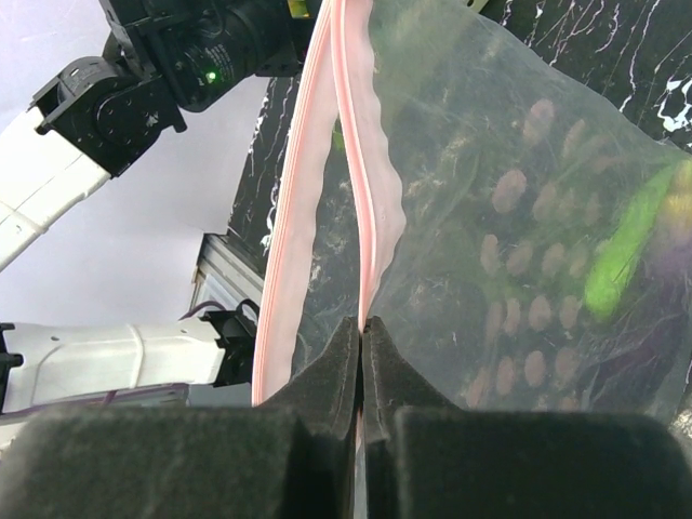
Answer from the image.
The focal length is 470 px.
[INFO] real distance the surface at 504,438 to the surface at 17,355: 19 inches.
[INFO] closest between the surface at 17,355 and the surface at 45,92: The surface at 45,92.
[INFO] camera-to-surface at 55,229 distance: 27 inches.
